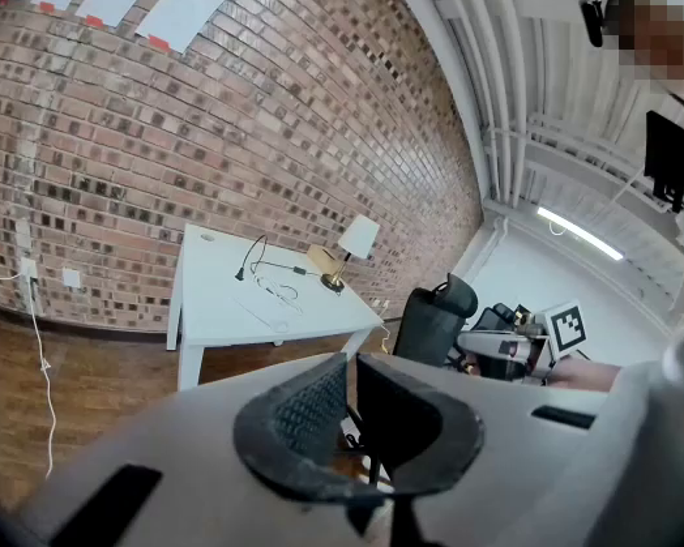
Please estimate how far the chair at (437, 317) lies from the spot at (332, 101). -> Roughly 116.4 cm in a straight line.
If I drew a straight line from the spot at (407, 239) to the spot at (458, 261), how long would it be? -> About 239.5 cm.
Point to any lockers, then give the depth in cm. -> No lockers in view, so I can't say.
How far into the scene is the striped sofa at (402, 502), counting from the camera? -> I can't answer that: there isn't a striped sofa in the photo.
